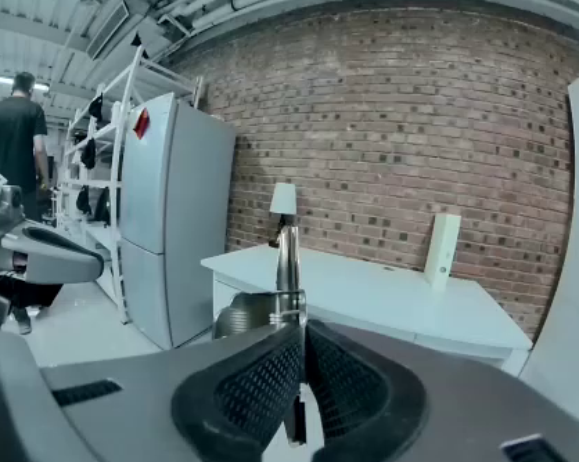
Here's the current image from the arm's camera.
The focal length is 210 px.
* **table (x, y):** (371, 292)
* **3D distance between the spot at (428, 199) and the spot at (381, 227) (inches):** 11.6
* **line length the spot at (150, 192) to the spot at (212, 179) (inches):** 15.6
